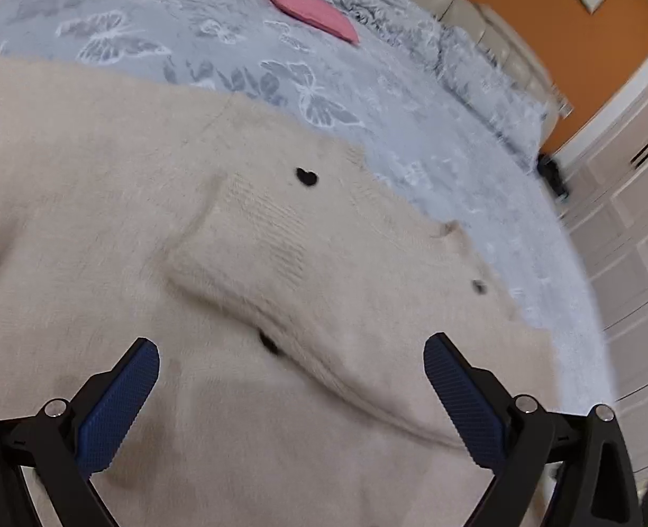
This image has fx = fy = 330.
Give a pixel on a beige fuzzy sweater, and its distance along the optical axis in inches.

[89, 237], 5 inches

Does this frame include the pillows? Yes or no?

Yes

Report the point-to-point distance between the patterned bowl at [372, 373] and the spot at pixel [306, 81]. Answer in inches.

Not in view

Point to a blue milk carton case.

Not in view

